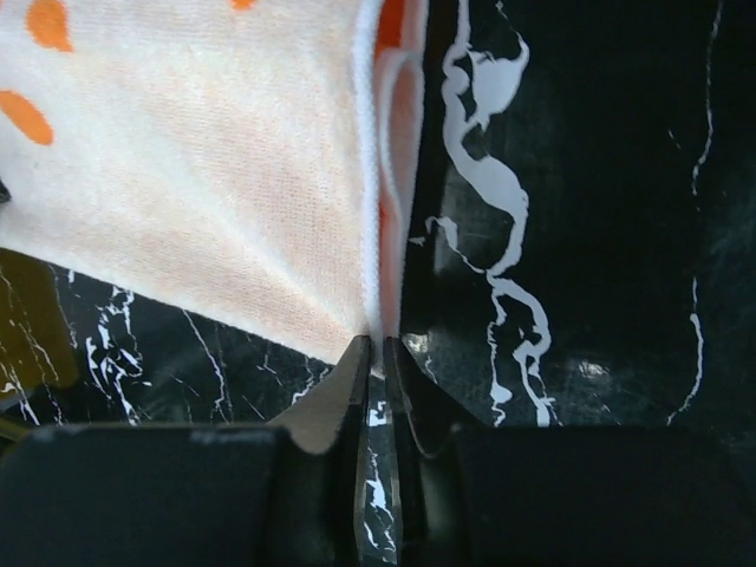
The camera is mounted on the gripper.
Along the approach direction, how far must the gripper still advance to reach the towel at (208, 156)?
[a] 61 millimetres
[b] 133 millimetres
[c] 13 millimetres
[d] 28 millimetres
[a] 61 millimetres
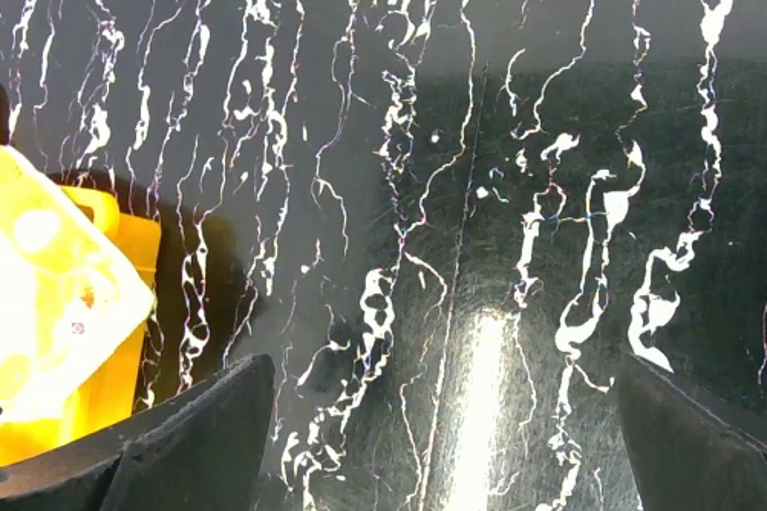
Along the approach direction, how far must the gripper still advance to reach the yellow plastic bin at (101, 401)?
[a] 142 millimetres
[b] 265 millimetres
[a] 142 millimetres
